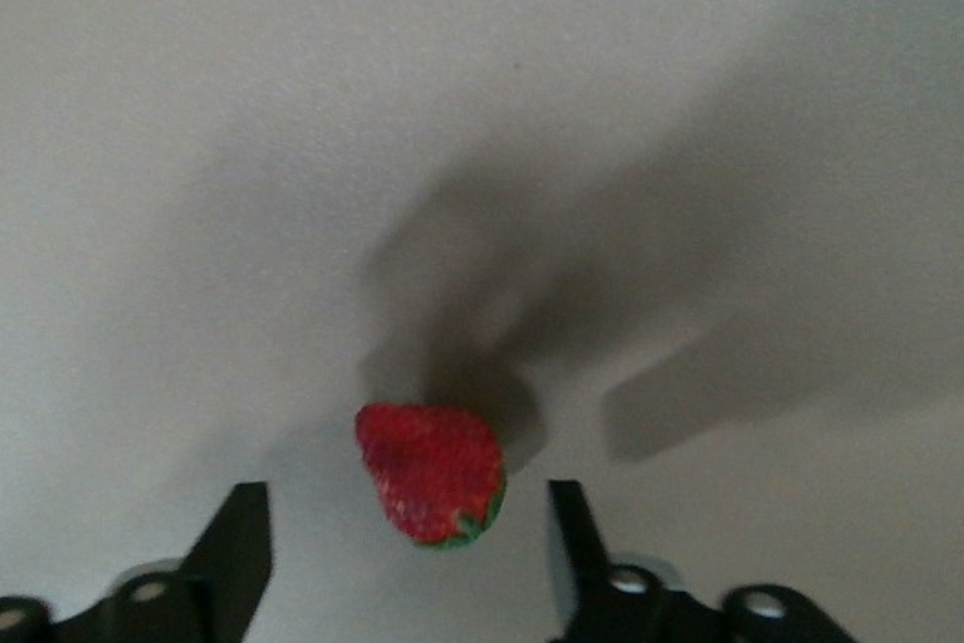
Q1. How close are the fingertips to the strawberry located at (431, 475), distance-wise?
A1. Around 2 cm, I'd say.

